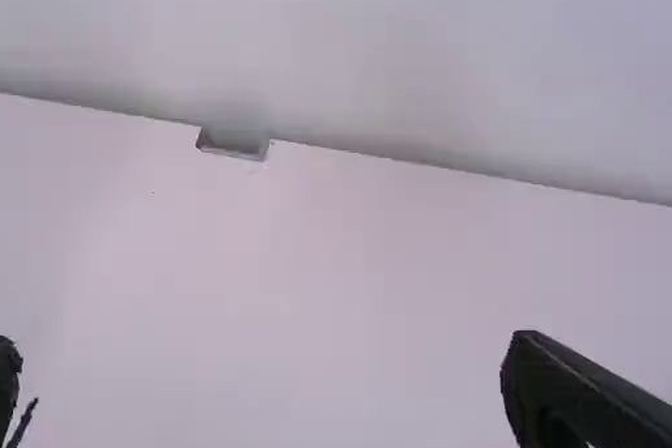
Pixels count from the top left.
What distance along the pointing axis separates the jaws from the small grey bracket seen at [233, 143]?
Still 389 millimeters.
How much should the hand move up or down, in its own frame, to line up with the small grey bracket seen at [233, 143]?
It's 116 millimeters down.
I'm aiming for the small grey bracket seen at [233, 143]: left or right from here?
Left.
